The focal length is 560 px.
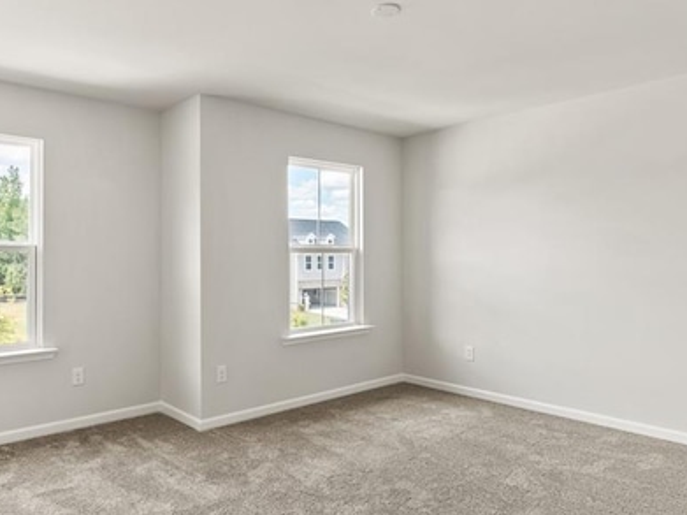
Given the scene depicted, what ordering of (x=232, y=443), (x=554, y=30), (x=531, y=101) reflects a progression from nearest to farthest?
(x=554, y=30), (x=232, y=443), (x=531, y=101)

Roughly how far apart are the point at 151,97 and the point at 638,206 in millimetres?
3454

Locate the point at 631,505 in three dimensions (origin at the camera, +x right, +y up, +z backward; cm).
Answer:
(138, -119, -285)

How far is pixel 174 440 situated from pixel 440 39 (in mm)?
2926

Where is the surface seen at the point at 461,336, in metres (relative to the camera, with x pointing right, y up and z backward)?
(1.01, -0.69, -5.00)

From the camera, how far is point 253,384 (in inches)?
166

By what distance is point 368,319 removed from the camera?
515 centimetres

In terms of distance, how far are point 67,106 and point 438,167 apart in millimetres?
3127

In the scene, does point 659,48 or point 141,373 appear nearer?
point 659,48

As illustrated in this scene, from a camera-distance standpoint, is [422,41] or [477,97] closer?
[422,41]

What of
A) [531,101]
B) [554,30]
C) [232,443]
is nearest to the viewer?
[554,30]

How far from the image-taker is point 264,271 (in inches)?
169

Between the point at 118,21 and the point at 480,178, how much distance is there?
320 cm

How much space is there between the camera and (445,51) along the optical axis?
3.22m

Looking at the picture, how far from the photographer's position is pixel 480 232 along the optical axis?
4.87 meters

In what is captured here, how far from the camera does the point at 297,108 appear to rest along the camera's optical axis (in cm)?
432

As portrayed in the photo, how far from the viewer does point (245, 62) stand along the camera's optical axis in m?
3.28

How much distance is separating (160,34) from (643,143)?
317cm

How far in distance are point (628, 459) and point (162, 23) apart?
3549 millimetres

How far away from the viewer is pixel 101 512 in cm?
260

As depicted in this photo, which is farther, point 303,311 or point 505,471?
point 303,311

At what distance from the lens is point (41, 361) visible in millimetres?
3636

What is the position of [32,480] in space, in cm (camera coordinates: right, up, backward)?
(-168, -120, -292)
